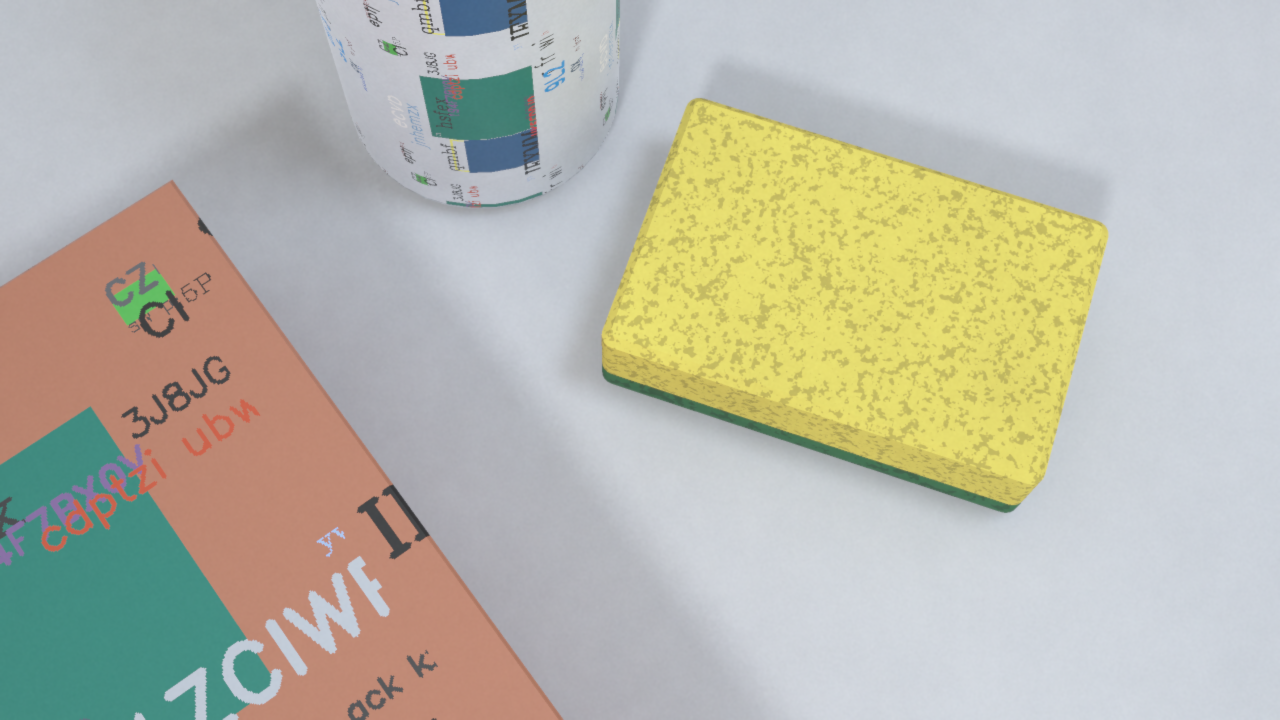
(1) Calculate the distance from the sponge near x=855, y=305 to the spot at pixel x=902, y=76. I need it in cm.
Solution: 8
(2) What distance separates the sponge near x=855, y=305 from the camera in cm?
Solution: 36
(3) closer to camera: the spot at pixel x=902, y=76 or the spot at pixel x=730, y=369?
Solution: spot at pixel x=730, y=369
(4) How far does the spot at pixel x=319, y=52 lie from the point of view of this shot in cm?
Solution: 41
(5) i need the depth for the spot at pixel x=1040, y=249
I need it in cm.
Solution: 37
(6) What distance is the spot at pixel x=785, y=152 from the camera at in cm?
Solution: 37
(7) How far into the scene is the spot at pixel x=3, y=276, counting from the camera in cm?
Solution: 39
